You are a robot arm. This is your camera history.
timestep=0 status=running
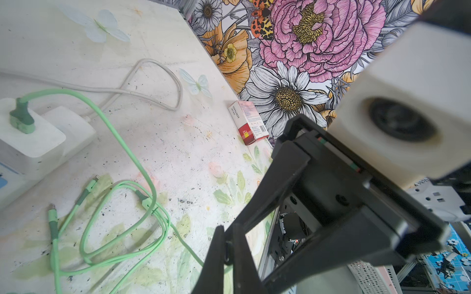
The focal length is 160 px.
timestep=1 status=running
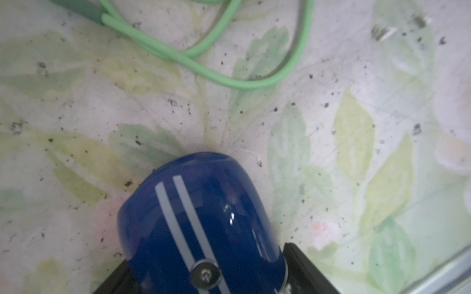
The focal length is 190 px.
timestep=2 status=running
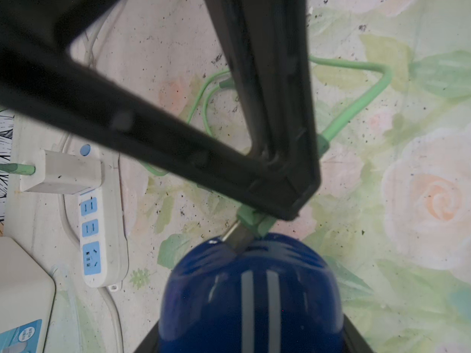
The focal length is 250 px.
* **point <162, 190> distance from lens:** 0.30 metres.
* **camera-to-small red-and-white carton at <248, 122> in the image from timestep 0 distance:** 0.52 metres.
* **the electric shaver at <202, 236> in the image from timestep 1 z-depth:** 0.06 metres.
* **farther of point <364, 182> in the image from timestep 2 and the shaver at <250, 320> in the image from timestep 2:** Point <364, 182> in the image from timestep 2.
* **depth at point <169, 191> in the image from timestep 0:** 0.29 metres.
